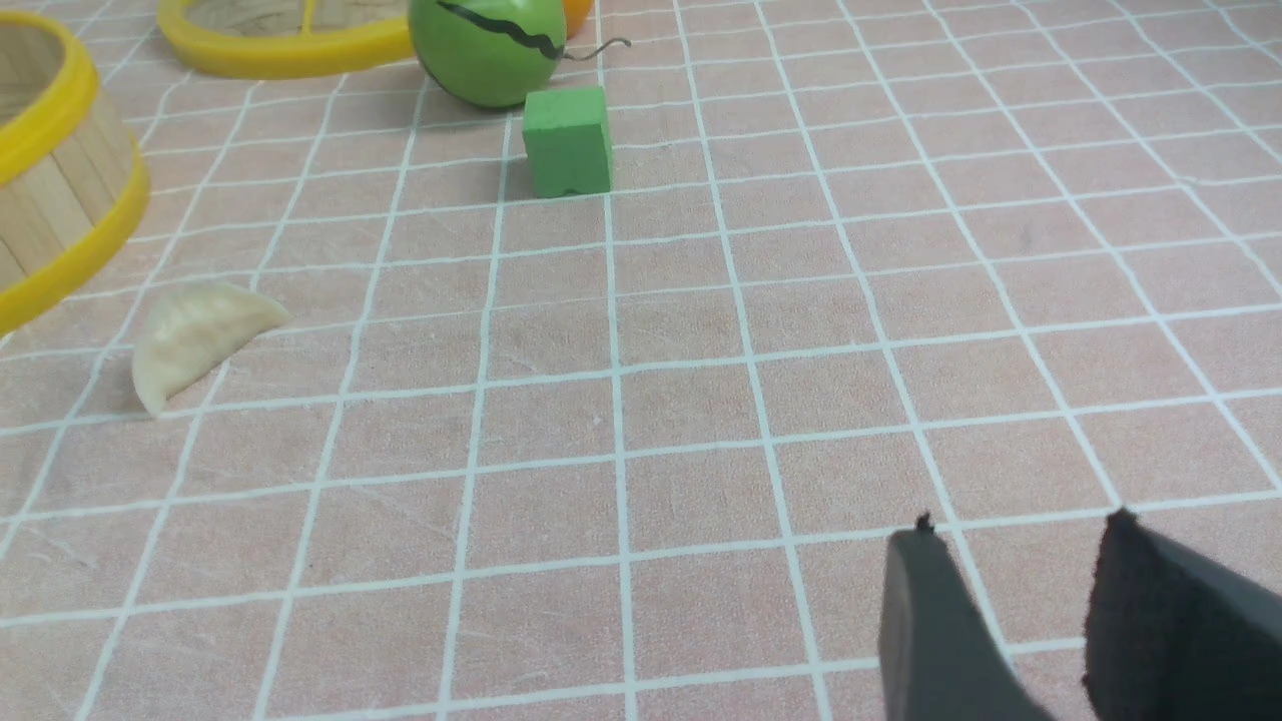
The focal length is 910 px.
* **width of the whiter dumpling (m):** 0.030
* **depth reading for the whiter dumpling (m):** 0.336
